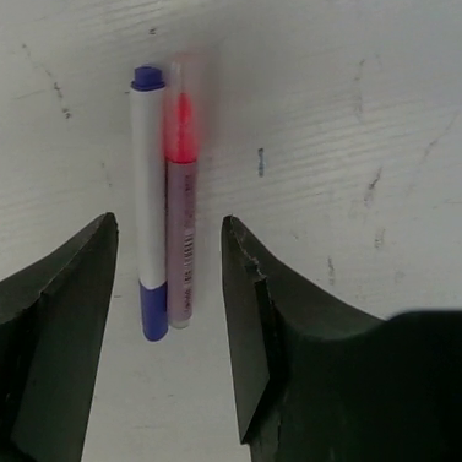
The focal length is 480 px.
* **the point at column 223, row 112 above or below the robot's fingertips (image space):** Above
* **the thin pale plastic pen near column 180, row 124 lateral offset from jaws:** Right by 0.3 centimeters
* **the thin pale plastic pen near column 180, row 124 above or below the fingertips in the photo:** Above
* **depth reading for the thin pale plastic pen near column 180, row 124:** 18.0 centimeters
